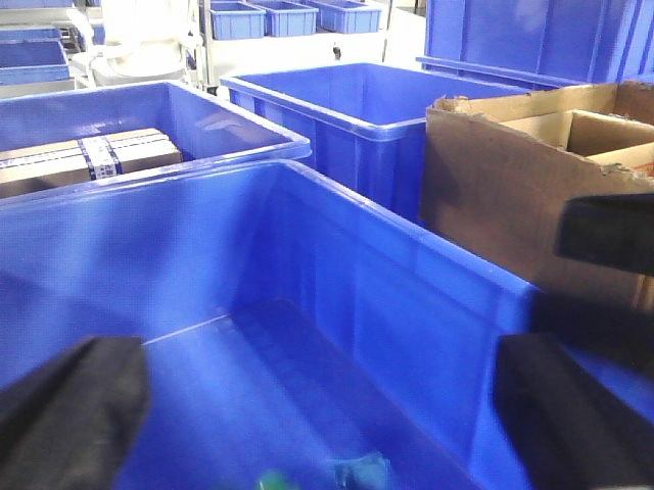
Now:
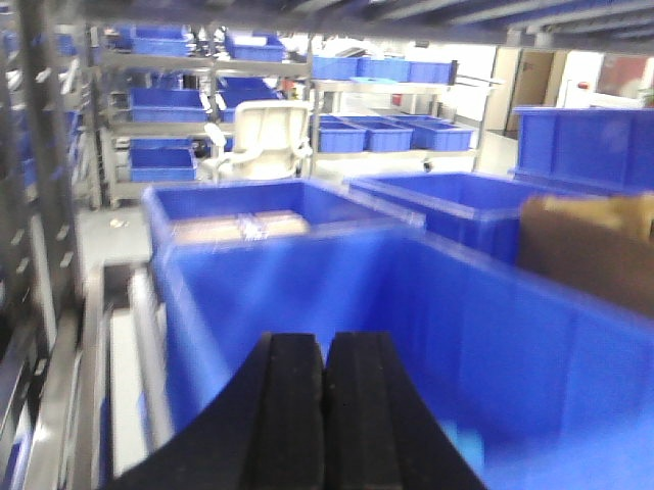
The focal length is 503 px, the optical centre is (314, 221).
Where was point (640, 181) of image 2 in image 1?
[556, 68]
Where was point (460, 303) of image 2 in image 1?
[351, 259]
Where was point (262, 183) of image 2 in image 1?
[113, 91]
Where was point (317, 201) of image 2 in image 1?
[188, 113]
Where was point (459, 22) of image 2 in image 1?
out of view
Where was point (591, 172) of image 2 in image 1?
[504, 58]
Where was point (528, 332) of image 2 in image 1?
[434, 304]
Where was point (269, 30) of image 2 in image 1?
out of view
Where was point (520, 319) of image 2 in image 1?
[424, 287]
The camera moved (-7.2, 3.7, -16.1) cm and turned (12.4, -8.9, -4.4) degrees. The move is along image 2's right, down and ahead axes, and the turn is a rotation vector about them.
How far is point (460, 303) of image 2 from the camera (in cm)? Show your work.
In image 1: (351, 259)
Lens distortion: small
Without the rotation = (351, 259) rotated by (-12.4, 8.9, 4.4) degrees = (427, 381)
Parallax in y = 381 − 303 = 78 px
Pixels from centre = 381 − 221 = 160 px
Depth = (focal length × move down − pixels from centre × move ahead) / parallax = (503 × 3.7 − 160 × (-16.1)) / 78 = (1861.1 − (-2576)) / 78 = 4437.1 / 78 = 56.9 cm
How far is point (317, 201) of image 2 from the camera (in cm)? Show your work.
In image 1: (188, 113)
Lens distortion: small
Without the rotation = (188, 113) rotated by (-12.4, 8.9, 4.4) degrees = (275, 219)
Parallax in x = 275 − 317 = -42 px
Pixels from centre = 275 − 314 = -39 px
Depth = (focal length × move right − pixels from centre × move ahead) / parallax = (503 × (-7.2) − (-39) × (-16.1)) / (-42) = (-3621.6 − 627.9) / (-42) = -4249.5 / (-42) = 101.2 cm
